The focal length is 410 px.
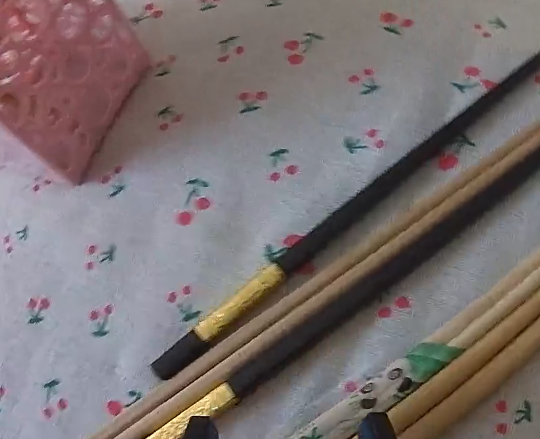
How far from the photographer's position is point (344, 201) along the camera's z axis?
0.164m

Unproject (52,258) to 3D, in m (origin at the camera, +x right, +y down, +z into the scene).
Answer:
(-0.085, 0.013, 0.180)

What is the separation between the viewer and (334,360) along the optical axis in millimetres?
144

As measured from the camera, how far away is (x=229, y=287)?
0.161 m

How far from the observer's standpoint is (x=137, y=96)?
203mm

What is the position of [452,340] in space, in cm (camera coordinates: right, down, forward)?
(5.5, 3.5, 13.8)

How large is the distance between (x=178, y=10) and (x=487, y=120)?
0.146 metres

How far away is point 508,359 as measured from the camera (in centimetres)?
13.1

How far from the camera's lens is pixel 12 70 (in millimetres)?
142

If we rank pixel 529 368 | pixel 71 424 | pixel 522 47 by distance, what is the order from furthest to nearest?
1. pixel 522 47
2. pixel 71 424
3. pixel 529 368

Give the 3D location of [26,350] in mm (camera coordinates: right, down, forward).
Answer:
(-94, 47, 167)

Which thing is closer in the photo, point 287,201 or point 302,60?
point 287,201

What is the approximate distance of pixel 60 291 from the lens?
0.174 meters

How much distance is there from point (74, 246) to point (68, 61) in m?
0.070

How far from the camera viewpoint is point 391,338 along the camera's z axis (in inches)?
5.64

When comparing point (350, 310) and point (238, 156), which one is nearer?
point (350, 310)

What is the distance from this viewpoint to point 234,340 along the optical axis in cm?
15.1

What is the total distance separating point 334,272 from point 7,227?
140mm

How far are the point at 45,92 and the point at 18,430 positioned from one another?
12.4 cm

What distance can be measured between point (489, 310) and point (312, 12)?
142 millimetres

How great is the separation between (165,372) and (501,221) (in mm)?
121

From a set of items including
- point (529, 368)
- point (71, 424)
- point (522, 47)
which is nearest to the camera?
point (529, 368)

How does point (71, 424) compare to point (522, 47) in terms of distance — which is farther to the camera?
point (522, 47)
